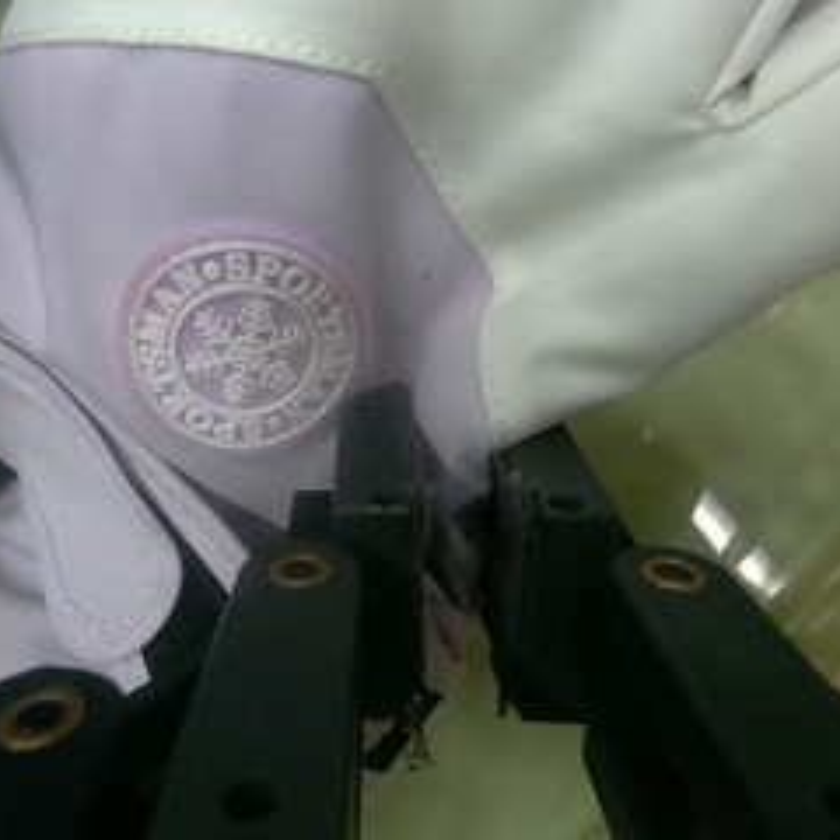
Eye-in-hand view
A scanner reads this picture one horizontal line at a time, beginning with the bottom line. Which of the glove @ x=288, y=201 or the round embossed badge does it reach first?
Answer:
the round embossed badge
Which way should the camera pan to bring the round embossed badge to the centre of the view, right or left?
Answer:
left
